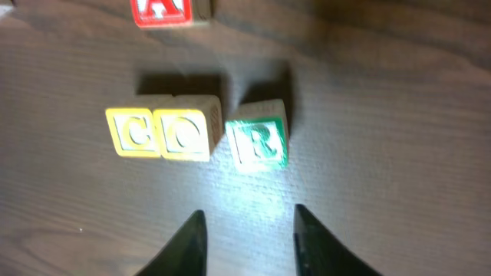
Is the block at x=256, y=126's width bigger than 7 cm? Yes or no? no
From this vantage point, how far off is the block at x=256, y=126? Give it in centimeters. 12.4 cm
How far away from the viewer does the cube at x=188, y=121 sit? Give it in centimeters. 13.4 cm
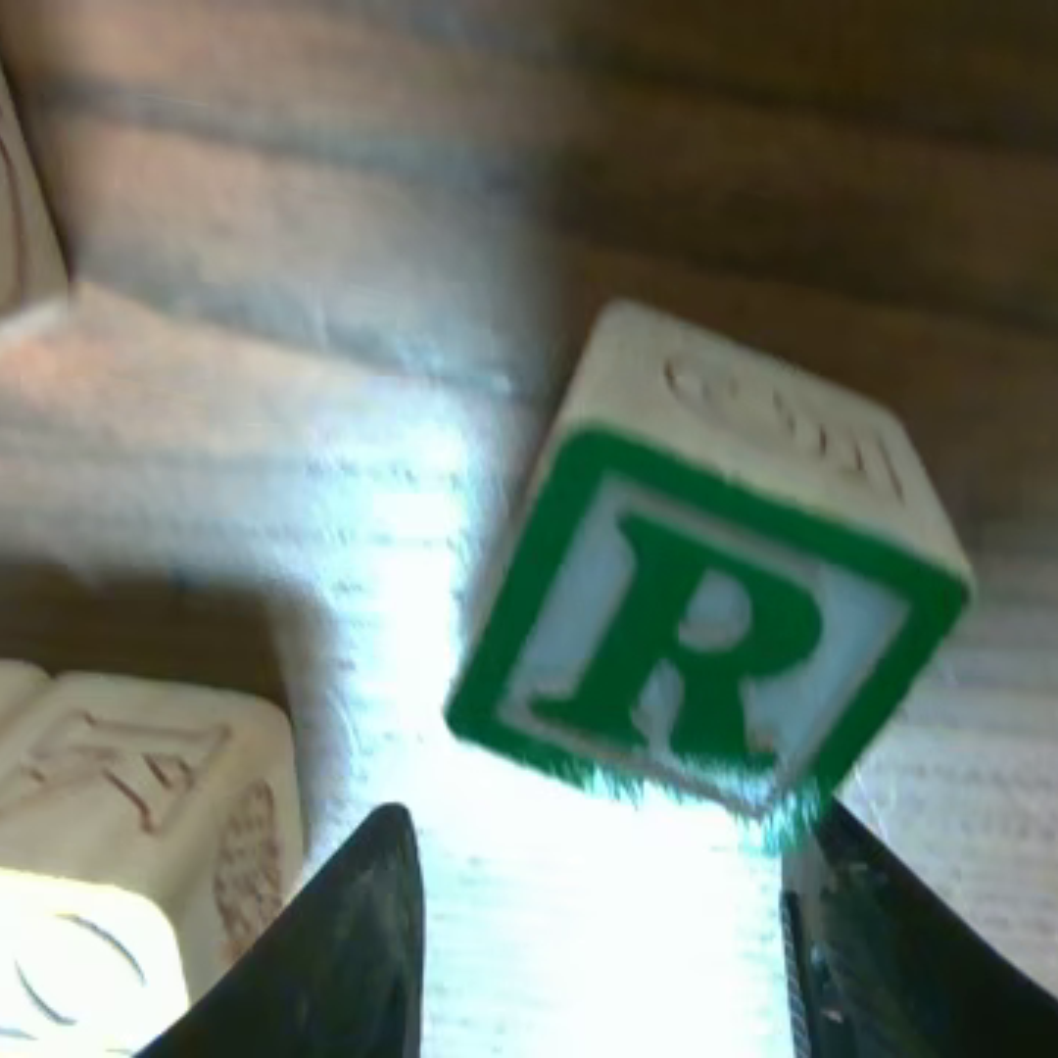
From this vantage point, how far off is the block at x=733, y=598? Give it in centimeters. 6.6 cm
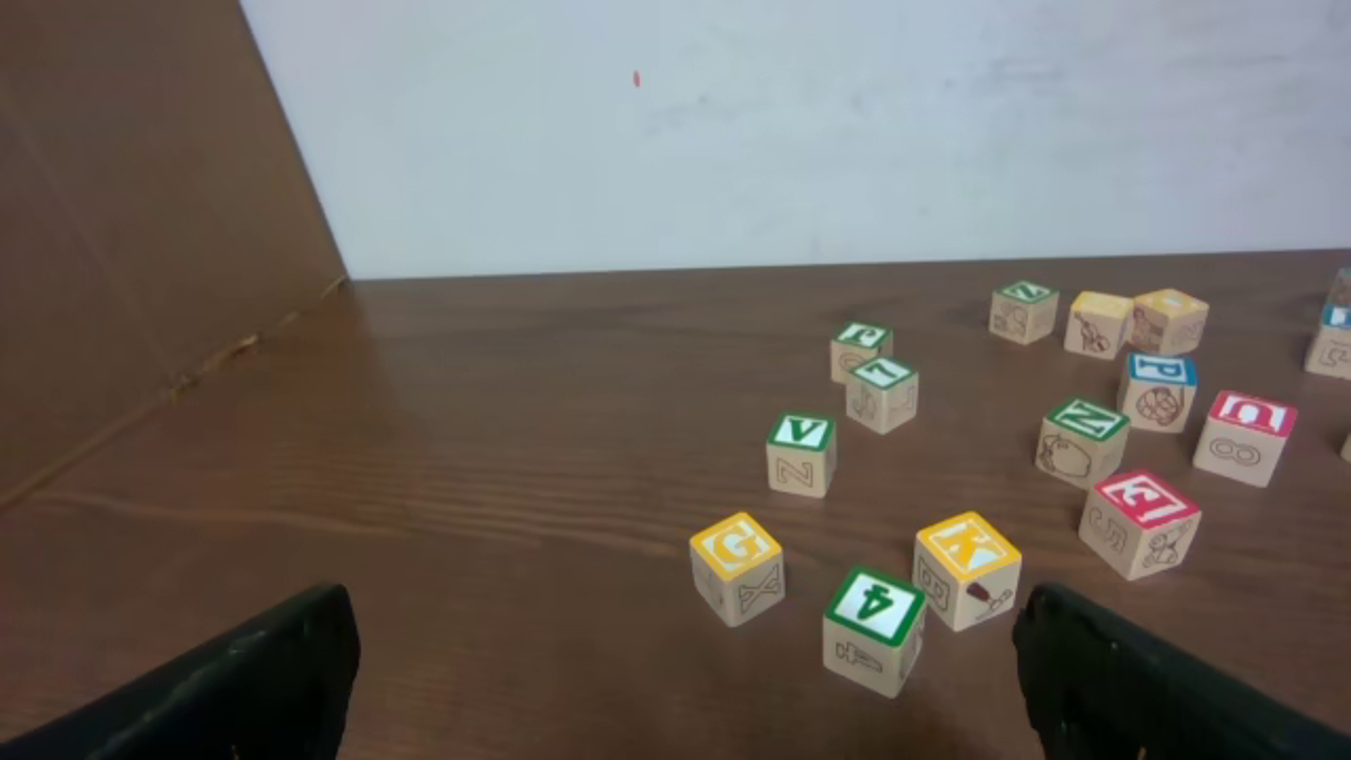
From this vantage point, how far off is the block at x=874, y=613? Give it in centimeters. 25.4 cm
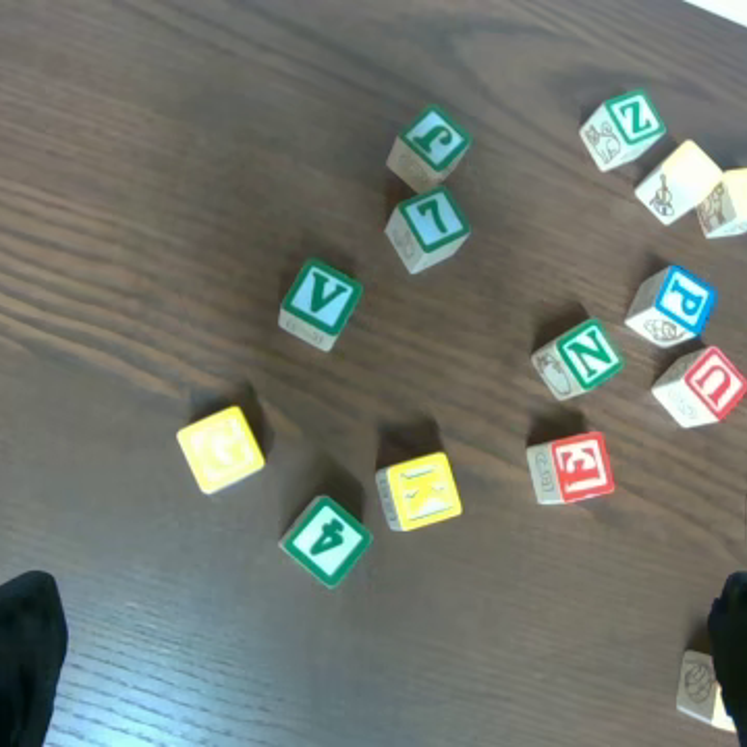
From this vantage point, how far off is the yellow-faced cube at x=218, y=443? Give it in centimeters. 30.0 cm
